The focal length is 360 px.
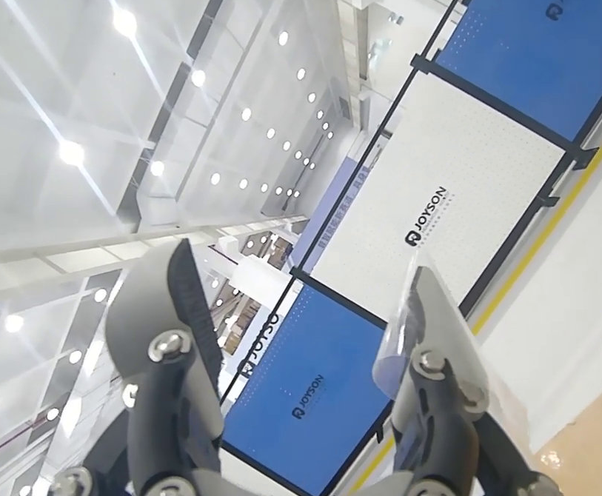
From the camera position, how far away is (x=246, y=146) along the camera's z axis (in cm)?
1350.6

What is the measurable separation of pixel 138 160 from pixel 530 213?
10291mm

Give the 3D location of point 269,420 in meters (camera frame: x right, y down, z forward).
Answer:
(-0.223, 1.251, 2.469)

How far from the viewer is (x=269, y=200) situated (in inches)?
577.00

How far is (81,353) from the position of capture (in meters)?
11.057

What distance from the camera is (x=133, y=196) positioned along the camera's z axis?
35.070 ft

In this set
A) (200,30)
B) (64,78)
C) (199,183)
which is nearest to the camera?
(64,78)

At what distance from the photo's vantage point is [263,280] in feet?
41.246

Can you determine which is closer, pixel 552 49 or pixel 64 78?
pixel 552 49

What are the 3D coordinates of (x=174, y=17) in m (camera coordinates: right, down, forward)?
(-3.021, -5.484, 8.543)

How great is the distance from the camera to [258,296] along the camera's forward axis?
12.591 metres

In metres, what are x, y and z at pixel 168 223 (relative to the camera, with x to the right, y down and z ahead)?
(-4.598, -0.836, 12.329)

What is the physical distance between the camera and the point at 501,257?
84.72 inches

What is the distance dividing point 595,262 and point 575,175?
813mm

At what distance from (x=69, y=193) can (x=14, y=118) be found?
7.413 ft

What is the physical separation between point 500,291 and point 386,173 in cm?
99.3

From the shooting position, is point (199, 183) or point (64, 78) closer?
point (64, 78)

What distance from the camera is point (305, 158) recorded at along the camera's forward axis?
46.891 feet

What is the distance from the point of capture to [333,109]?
14.052 m

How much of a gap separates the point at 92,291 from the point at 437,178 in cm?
1077.2

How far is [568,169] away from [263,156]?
13.130 metres

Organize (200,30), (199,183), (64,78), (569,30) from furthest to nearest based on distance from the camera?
1. (199,183)
2. (200,30)
3. (64,78)
4. (569,30)

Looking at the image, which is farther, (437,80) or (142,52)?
(142,52)
